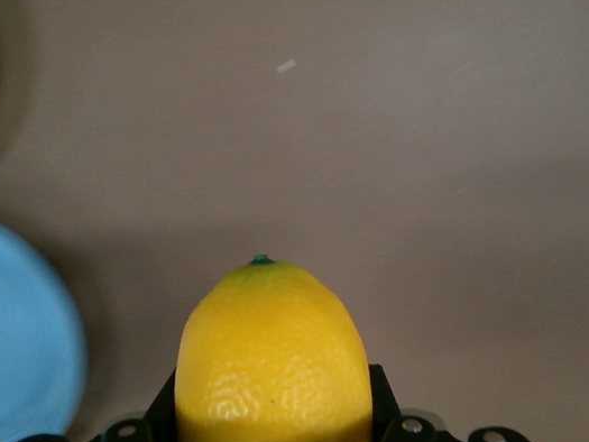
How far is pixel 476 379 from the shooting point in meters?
0.320

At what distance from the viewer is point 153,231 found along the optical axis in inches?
12.00

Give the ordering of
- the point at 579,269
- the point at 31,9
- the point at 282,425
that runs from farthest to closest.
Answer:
1. the point at 579,269
2. the point at 31,9
3. the point at 282,425

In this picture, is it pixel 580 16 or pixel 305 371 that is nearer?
pixel 305 371

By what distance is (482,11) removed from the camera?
0.937 feet

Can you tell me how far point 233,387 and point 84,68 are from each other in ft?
0.849

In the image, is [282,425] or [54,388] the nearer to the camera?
[282,425]

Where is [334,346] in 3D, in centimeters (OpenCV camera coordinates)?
(1.2, 3.6, 12.4)

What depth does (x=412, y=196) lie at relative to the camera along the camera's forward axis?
0.302 metres

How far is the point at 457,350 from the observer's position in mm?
317

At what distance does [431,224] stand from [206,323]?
8.51 inches

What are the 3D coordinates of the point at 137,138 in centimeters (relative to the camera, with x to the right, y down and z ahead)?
(-10.6, -5.6, 29.6)

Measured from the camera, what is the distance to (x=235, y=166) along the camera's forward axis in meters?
0.299

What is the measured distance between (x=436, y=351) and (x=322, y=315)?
22.2 centimetres

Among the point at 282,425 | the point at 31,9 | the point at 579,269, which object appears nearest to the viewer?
the point at 282,425

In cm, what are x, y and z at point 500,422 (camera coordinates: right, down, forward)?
(15.8, 15.5, 32.5)

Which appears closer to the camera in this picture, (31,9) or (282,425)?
(282,425)

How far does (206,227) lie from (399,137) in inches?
5.79

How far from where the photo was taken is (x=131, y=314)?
1.022 ft

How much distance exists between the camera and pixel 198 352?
0.124 meters

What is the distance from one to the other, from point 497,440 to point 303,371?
0.050 metres

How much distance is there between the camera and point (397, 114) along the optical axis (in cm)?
29.5

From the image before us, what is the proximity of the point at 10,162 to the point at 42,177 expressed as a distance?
2.2cm
